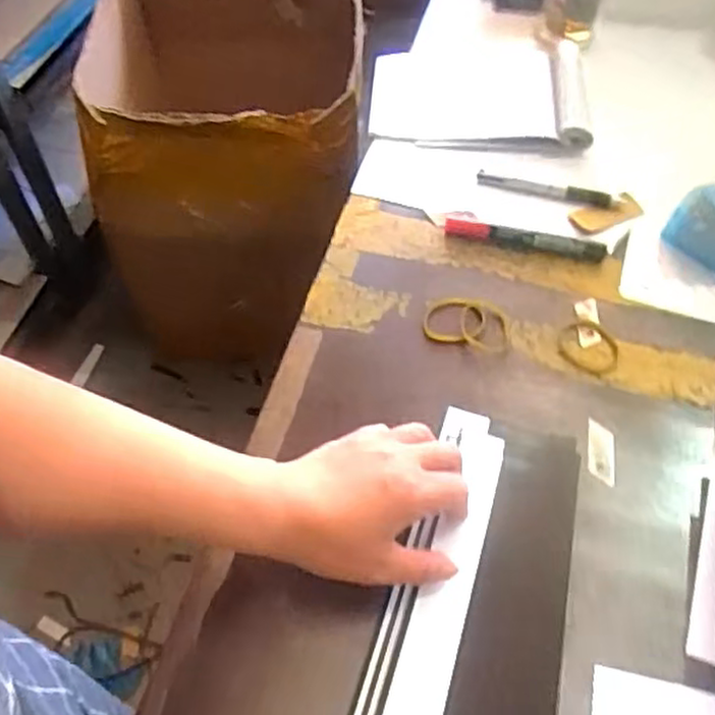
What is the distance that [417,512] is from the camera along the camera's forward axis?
17.31 inches

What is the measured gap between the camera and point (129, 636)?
1.199 metres

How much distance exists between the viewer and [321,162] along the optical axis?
47.54 inches

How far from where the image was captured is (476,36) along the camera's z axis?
0.908 m

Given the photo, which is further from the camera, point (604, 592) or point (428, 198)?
point (428, 198)

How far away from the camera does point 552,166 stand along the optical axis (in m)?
0.701

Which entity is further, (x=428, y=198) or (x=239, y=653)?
(x=428, y=198)

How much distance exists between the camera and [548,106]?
0.881m

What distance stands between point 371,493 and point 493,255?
0.294 meters

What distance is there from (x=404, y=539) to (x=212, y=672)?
147 mm

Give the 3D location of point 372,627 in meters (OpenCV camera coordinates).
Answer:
(0.009, 0.170, 0.461)

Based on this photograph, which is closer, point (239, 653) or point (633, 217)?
point (239, 653)

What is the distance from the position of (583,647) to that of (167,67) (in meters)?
1.471

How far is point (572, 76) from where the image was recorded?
0.796 meters

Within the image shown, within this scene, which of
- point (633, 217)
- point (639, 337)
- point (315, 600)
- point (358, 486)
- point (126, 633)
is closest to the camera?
point (358, 486)

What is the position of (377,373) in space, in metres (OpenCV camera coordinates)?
(0.016, 0.013, 0.592)

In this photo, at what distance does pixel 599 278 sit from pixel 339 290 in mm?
220

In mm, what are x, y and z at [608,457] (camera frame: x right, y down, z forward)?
(180, 72, 525)

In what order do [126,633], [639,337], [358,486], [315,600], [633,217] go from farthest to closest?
[126,633]
[633,217]
[639,337]
[315,600]
[358,486]

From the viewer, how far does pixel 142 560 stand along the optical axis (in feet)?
4.226

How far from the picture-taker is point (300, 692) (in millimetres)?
451

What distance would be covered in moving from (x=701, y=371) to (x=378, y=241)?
283mm

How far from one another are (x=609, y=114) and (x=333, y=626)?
65.9 cm
